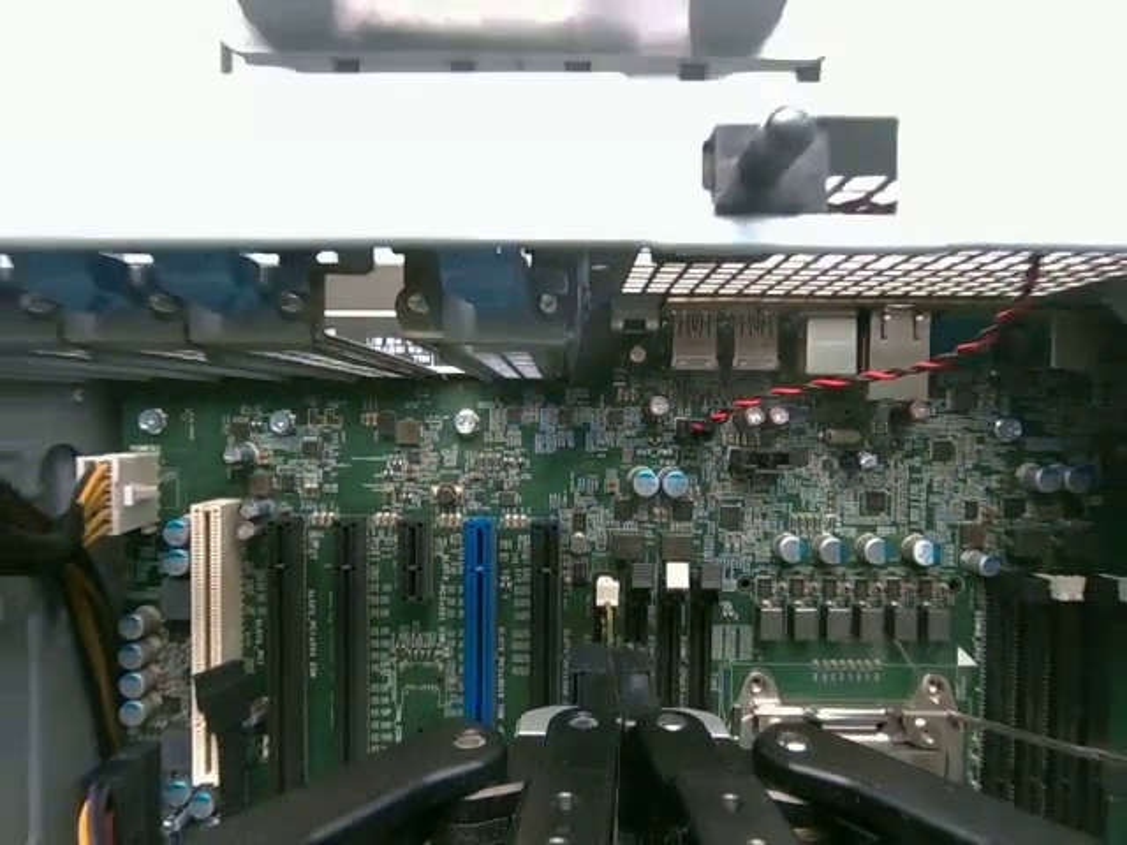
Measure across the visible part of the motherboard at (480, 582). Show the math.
Actual size ≈ 29.6 cm
Endpoints: (129, 591), (1051, 568)
Size in the image = √((1051 - 129)² + (591 - 568)²) = 922 px
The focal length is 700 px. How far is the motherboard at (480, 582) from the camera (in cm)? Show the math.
Distance = focal length · actual size / size in the image = 700 · 29.6 / 922 = 22.5 cm
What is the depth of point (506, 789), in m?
0.088
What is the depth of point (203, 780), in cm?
20.8
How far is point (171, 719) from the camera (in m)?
0.223
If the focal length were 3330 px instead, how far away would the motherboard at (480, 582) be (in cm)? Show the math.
Distance = focal length · actual size / size in the image = 3330 · 29.6 / 922 = 106.9 cm
